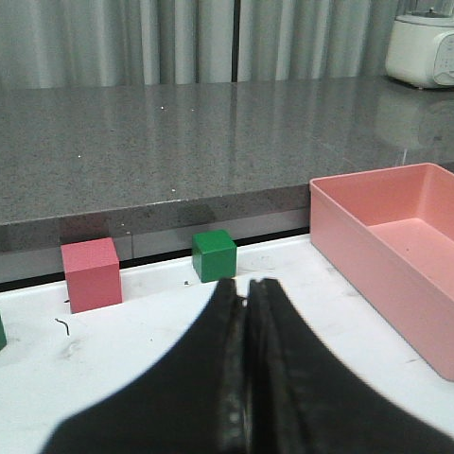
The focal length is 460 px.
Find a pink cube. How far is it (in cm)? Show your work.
Position in the image: (92, 269)
Opposite edges: (87, 241), (98, 307)
Size in pixels = √((98 - 87)² + (307 - 241)²) = 67 px
True size ≈ 8.1 cm
Depth = focal length × true size / size in pixels = 460 × 8.1 / 67 = 55.6 cm
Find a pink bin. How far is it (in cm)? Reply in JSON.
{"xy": [453, 264], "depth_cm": 68.7}
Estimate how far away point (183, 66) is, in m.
1.188
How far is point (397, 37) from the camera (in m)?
1.272
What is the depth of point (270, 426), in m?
0.071
